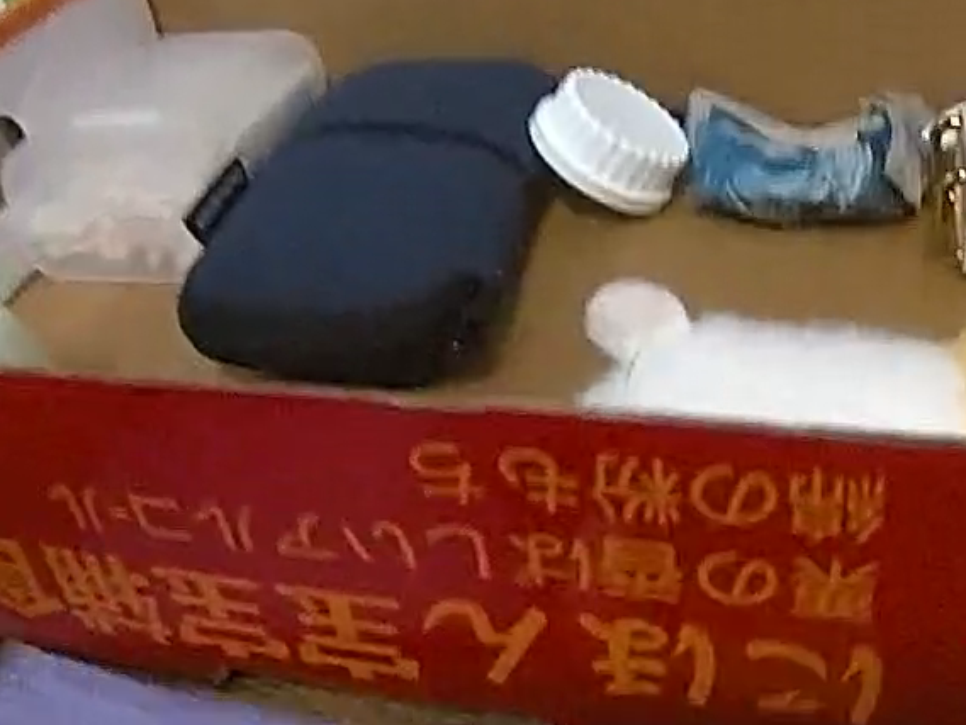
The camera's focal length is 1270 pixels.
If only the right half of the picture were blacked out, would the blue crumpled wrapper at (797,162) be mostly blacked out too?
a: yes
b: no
a
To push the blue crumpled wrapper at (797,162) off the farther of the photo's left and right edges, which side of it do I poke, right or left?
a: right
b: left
a
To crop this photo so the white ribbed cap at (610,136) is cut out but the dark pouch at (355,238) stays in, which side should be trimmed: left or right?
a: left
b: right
b
